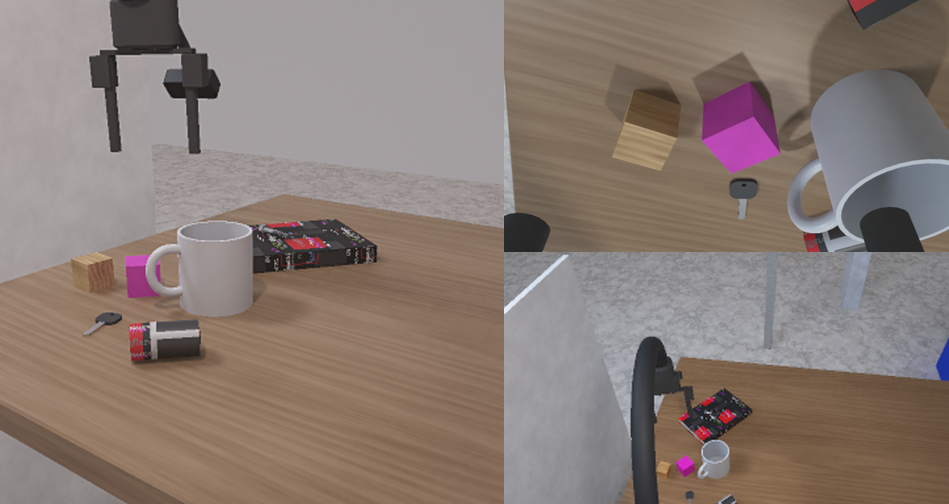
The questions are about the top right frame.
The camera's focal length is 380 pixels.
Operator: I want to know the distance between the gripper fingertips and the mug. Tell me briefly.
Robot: Approximately 130 millimeters.
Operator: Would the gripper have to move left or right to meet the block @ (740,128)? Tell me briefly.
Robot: Going by the photo, right.
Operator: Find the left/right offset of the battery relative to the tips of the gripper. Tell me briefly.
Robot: 101 millimeters to the right, approximately.
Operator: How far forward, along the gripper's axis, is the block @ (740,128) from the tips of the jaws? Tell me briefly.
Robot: Estimated 108 millimeters.
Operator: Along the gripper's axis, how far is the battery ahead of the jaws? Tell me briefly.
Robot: About 117 millimeters, forward only.
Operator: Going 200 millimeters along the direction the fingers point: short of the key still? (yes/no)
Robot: No.
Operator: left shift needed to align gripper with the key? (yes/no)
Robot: No.
